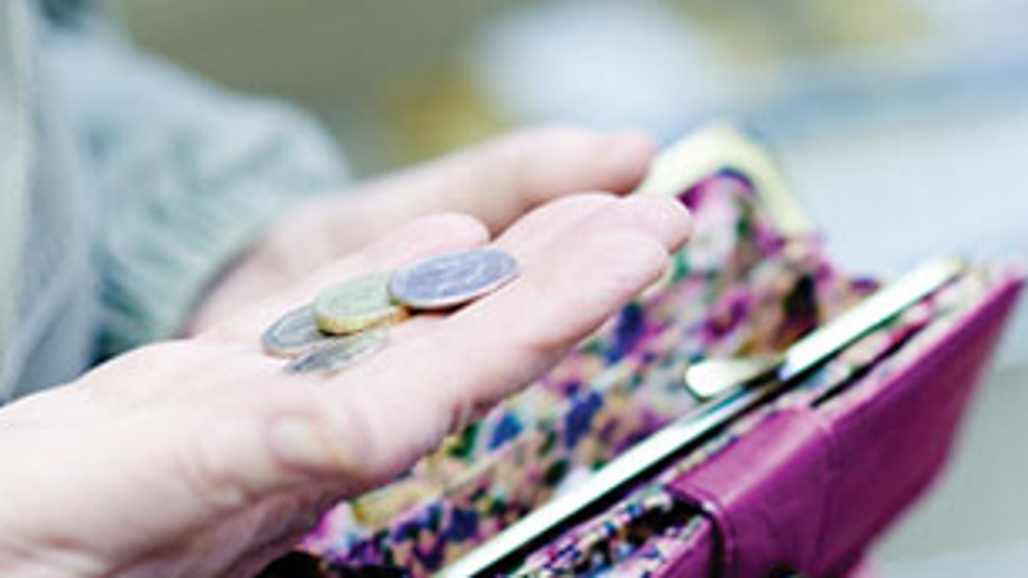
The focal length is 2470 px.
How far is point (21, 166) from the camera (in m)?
0.566
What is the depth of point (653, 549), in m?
0.493
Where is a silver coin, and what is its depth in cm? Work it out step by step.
Position in the image: (451, 277)
Opposite edges: (388, 290), (515, 263)
Apparent span = sqrt((515 - 388)**2 + (290 - 263)**2) = 130 px
Physical span ~ 2.4 cm
Depth = focal length * physical span / apparent span = 2470 * 2.4 / 130 = 45.6 cm
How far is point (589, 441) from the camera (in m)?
0.567
